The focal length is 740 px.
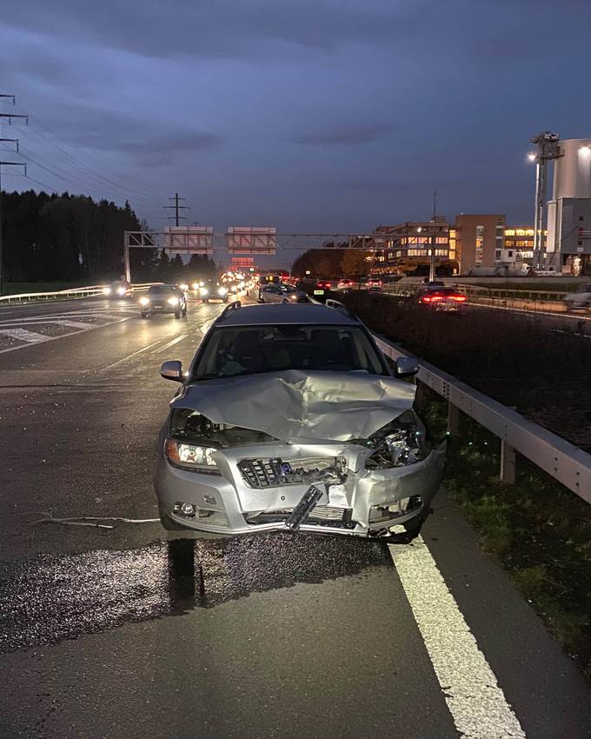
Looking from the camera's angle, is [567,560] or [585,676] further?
[567,560]

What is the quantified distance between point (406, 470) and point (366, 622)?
41.2 inches

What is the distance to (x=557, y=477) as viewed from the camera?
5.09 meters

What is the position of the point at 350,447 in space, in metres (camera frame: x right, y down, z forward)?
(0.35, 0.49, 4.64)

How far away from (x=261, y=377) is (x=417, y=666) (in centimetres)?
250

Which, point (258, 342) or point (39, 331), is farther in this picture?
point (39, 331)

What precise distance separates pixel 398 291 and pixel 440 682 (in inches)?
2267

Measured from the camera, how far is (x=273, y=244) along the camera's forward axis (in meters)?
76.7

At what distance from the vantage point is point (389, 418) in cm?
484

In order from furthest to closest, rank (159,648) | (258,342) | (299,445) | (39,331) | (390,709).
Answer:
(39,331)
(258,342)
(299,445)
(159,648)
(390,709)

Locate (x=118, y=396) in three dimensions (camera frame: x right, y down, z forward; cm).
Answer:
(-296, 44, 1236)

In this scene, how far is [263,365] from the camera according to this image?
650 centimetres

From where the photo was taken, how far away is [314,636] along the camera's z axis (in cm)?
392

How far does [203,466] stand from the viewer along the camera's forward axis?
4730mm

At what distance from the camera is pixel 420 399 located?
37.6 ft

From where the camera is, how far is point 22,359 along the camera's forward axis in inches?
703

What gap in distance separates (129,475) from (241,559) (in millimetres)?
2599

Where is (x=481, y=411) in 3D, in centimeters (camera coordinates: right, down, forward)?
(171, 39, 682)

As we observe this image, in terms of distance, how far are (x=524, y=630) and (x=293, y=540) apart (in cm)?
199

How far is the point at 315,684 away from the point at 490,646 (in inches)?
39.1

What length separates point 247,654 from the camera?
372cm

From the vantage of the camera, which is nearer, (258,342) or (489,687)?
(489,687)

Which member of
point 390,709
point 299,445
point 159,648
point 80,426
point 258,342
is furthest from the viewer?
point 80,426
